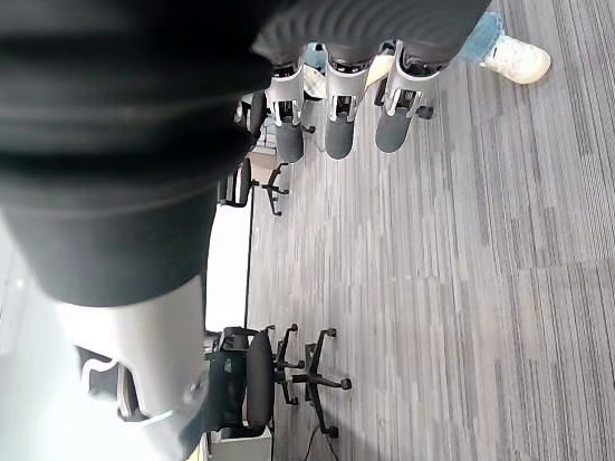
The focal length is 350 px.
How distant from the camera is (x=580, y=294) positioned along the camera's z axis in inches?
33.59

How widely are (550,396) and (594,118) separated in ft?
2.122

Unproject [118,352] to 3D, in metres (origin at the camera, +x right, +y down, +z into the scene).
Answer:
(-0.041, 0.026, 0.072)

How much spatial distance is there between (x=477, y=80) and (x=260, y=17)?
4.419ft

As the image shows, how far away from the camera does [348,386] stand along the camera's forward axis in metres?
1.582

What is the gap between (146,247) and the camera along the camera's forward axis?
63mm

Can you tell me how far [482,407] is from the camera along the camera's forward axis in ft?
3.317

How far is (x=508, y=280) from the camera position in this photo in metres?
1.005

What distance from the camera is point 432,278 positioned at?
1252 millimetres

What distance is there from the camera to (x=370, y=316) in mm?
1541

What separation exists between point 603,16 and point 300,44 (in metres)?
1.147

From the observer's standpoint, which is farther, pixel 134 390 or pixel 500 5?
pixel 500 5

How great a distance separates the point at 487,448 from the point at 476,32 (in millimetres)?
1106

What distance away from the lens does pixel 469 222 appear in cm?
115.2

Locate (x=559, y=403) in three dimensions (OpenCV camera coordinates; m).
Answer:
(0.577, 0.400, 0.854)

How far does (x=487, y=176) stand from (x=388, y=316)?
2.041 ft

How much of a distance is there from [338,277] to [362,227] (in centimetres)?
30.3

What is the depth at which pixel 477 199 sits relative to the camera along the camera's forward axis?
1138 millimetres

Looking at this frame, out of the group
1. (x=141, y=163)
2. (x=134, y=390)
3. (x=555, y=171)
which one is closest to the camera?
(x=141, y=163)

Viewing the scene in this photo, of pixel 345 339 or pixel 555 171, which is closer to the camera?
pixel 555 171

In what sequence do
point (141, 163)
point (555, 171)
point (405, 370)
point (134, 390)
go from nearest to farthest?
point (141, 163) < point (134, 390) < point (555, 171) < point (405, 370)

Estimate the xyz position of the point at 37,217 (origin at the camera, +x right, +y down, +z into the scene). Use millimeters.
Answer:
(-44, -2, 54)

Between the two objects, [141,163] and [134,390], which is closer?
[141,163]
